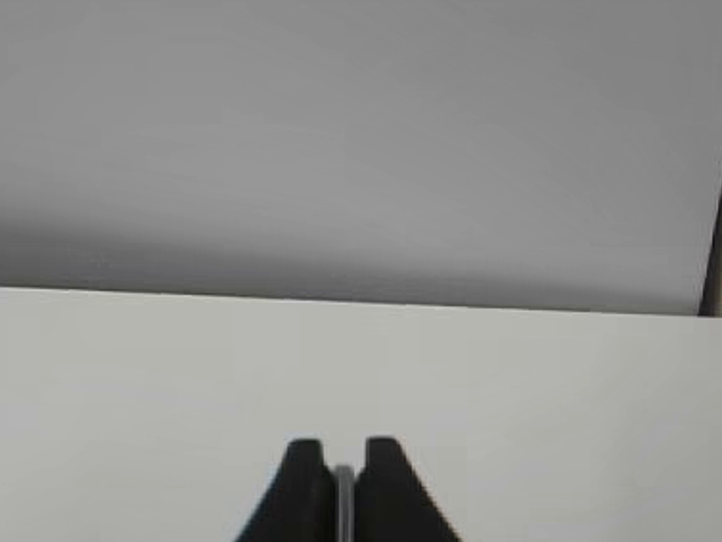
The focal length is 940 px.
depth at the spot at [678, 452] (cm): 30.7
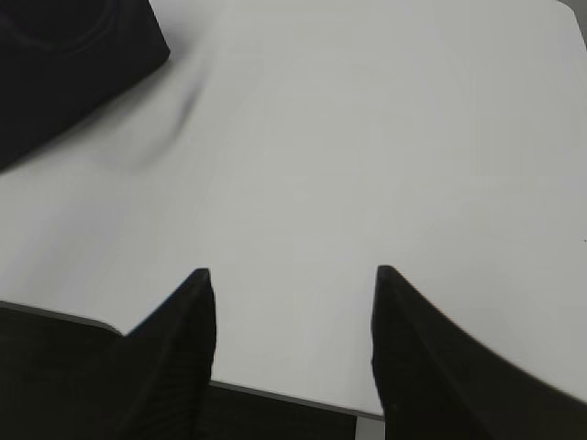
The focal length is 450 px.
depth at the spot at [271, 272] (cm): 36.3
